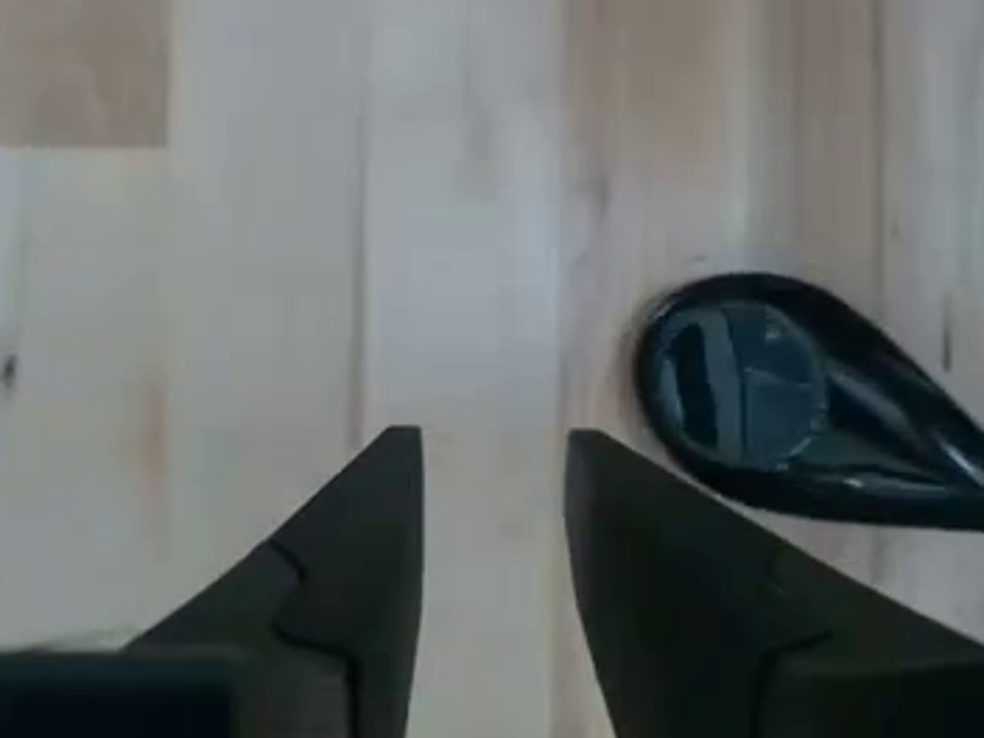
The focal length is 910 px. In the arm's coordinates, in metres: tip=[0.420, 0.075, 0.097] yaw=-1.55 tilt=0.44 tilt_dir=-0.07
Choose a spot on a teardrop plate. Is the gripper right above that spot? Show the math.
Teardrop plate: at (828, 409)
Spot straight below the gripper: (439, 425)
Offset right in the image ≈ 0.083 m
Offset up in the image ≈ 0.003 m
Image right, in the arm's axes = (cos(yaw), sin(yaw)) = (cos(-1.55), sin(-1.55)) = (0.021, -1.000)
Image up, in the arm's axes = (-sin(yaw), cos(yaw)) = (1.000, 0.021)
Move = offset right × image right + offset up × image up = 0.083 × (0.021, -1.000) + 0.003 × (1.000, 0.021) = (0.005, -0.083) m
New position = tip + move = (0.420, 0.075) + (0.005, -0.083) = (0.425, -0.008) m
Length of the move = √(0.005² + (-0.083)²) = 0.083 m
Lined up (within 0.02 m)? 0.083 ≥ 0.02, so no
